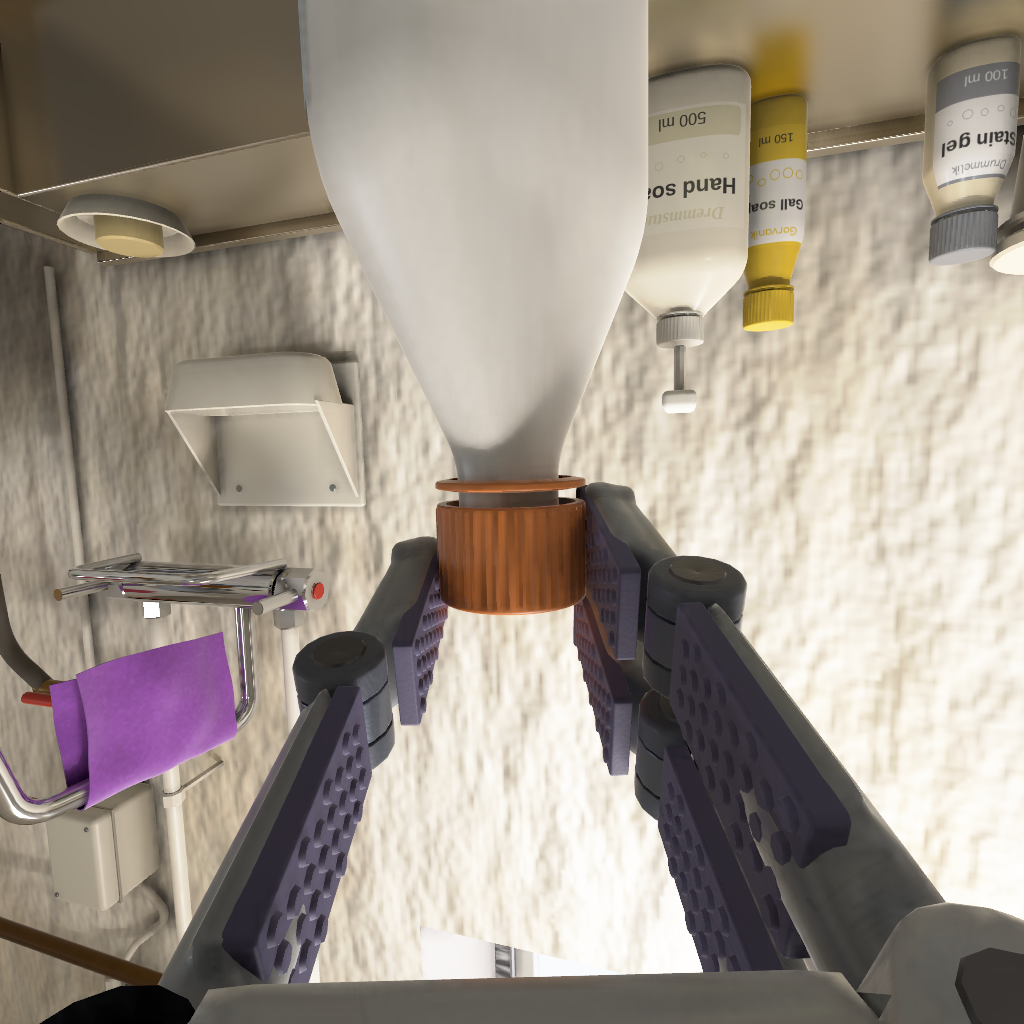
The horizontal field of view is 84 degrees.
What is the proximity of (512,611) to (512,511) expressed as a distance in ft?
0.067

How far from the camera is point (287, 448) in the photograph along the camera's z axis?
0.610 m

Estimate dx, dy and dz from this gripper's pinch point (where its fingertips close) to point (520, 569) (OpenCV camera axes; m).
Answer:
(0.001, -0.009, -0.014)

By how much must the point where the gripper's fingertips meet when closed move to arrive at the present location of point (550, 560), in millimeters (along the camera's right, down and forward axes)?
(8, -11, -13)

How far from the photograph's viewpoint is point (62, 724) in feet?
1.448

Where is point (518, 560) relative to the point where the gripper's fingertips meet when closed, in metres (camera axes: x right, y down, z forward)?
(0.001, -0.011, -0.014)

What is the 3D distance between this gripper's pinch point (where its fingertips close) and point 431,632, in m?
0.022

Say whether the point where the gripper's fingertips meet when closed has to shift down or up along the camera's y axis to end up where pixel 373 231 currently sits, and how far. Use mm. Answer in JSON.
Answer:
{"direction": "up", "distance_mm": 69}

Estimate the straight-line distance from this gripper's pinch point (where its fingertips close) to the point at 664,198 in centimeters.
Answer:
33.8

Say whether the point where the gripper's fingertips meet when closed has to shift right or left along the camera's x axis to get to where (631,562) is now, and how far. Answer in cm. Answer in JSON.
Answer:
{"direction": "right", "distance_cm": 2.0}

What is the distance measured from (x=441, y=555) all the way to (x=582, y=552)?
31 millimetres

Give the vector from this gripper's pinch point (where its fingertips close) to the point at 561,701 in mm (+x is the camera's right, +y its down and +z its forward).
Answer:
(48, 166, 430)

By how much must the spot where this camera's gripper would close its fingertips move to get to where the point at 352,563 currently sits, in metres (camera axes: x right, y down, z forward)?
(-0.172, 0.035, 0.482)

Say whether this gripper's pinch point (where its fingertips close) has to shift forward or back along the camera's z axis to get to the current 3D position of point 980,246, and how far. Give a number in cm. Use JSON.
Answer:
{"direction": "forward", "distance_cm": 21.9}

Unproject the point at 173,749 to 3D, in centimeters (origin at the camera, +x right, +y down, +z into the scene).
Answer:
(-29.2, 20.5, 49.0)

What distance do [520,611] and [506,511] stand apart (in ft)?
0.068

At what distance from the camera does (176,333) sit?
2.118ft

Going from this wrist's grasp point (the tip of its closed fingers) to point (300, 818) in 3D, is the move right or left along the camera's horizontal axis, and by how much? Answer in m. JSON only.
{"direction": "left", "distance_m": 0.024}

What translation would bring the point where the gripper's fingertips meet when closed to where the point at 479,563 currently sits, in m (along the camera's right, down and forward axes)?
(-0.007, -0.010, -0.013)

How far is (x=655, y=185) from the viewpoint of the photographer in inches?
14.42
